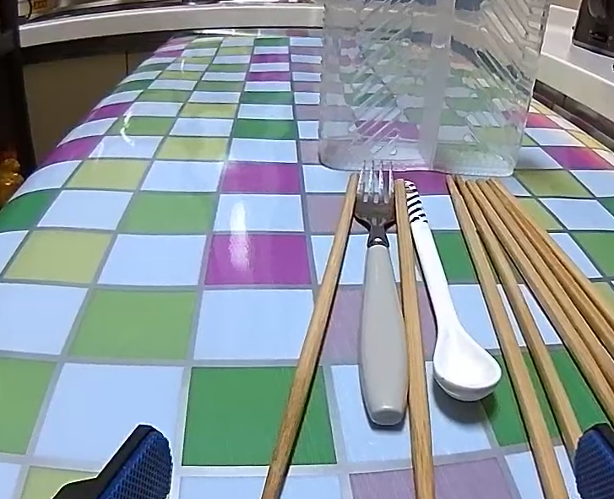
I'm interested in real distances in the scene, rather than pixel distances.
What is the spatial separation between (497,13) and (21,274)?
0.310 meters

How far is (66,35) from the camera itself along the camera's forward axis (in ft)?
2.699

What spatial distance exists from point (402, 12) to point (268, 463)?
0.869 ft

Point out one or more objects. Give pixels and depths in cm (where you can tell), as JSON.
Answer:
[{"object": "white spoon", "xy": [455, 342], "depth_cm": 18.3}, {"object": "grey-handled fork", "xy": [383, 342], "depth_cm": 18.2}, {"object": "clear plastic utensil holder", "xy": [434, 55]}, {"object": "checkered counter", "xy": [122, 325], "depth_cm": 19.9}]

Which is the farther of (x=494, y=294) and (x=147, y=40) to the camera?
(x=147, y=40)

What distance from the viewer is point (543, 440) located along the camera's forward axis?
0.479 feet

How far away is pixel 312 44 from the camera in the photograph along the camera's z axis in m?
0.725

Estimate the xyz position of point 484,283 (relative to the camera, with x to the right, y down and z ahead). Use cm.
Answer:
(8.0, 1.5, 22.4)

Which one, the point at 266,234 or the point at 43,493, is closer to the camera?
the point at 43,493

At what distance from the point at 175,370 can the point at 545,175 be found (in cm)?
29.9

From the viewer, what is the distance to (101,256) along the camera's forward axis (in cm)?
24.1

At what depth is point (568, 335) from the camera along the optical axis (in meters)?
0.192

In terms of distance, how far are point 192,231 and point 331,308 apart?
0.092 metres

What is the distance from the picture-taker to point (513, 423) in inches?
6.28

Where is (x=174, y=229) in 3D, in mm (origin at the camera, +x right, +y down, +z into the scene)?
(-69, -11, 266)

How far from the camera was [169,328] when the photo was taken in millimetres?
200

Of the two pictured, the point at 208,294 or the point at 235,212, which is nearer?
the point at 208,294

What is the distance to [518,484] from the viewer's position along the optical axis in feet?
0.453
